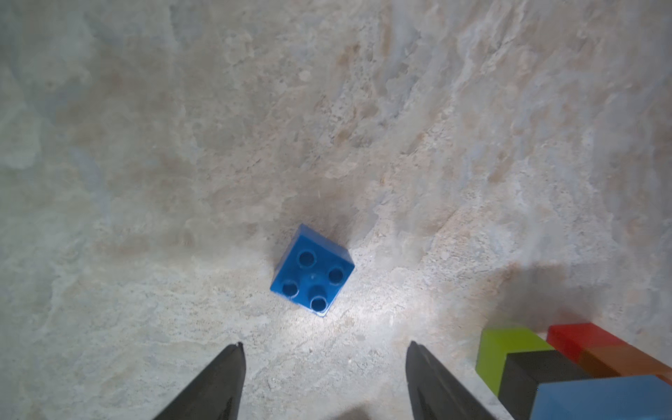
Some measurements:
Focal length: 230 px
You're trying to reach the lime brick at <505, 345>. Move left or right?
right
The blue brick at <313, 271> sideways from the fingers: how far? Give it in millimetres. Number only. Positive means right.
-6
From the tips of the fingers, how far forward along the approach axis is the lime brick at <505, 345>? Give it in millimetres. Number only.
29
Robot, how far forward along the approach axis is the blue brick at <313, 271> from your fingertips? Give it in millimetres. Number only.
26
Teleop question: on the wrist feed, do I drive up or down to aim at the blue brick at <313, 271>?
up
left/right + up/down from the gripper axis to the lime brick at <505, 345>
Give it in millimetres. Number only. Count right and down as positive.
105, 35
